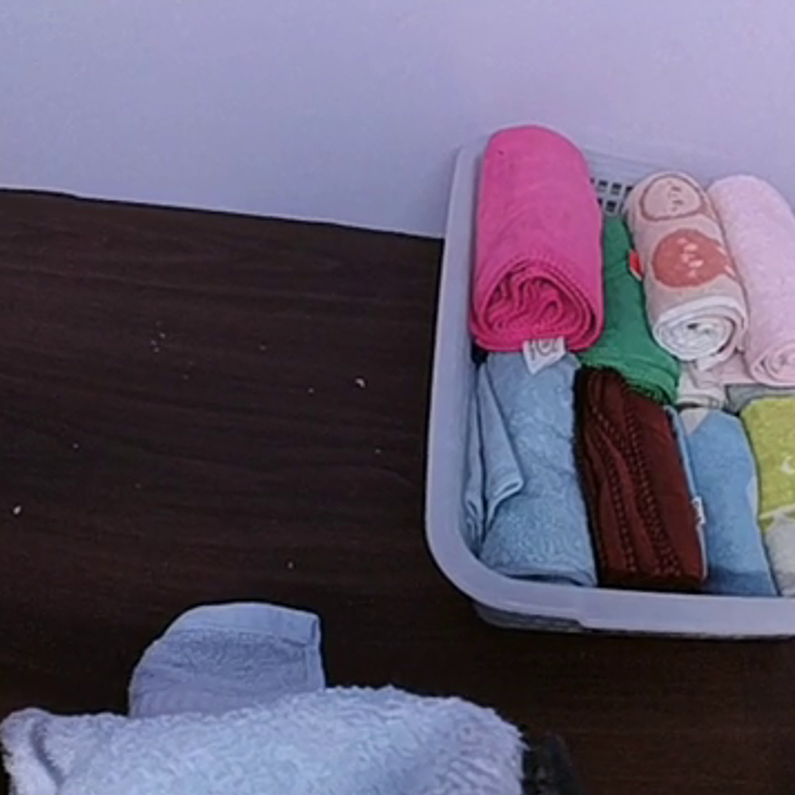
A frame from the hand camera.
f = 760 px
> After turning this image 90 degrees to the left, is the blue towel located at (540, 537) in the bottom or top half?
Top.
> Of the two upright gridlines in a rule-of-thirds overlay, which one, right or left, is closer to the pink cloth located at (540, 214)?
Right.
